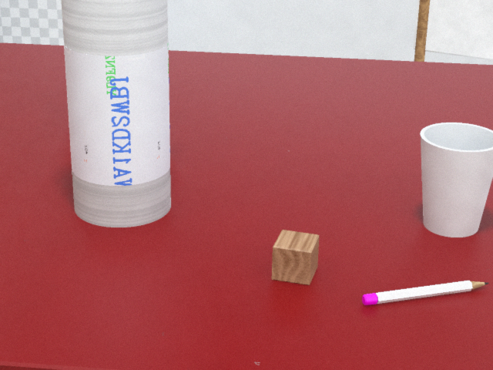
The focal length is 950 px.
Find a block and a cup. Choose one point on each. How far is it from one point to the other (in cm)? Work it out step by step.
Block: pixel (295, 257), depth ≈ 73.6 cm
Cup: pixel (455, 176), depth ≈ 79.3 cm
Difference across the image ≈ 15.1 cm
Depth difference = 79.3 - 73.6 = 5.7 cm
Distance = sqrt(difference across the image^2 + depth difference^2) = sqrt(15.1^2 + 5.7^2) = 16.1 cm
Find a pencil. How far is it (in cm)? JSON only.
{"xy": [420, 292], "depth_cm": 72.6}
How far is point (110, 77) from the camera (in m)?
0.774
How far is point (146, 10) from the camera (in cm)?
76.3
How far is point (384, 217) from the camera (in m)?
0.857
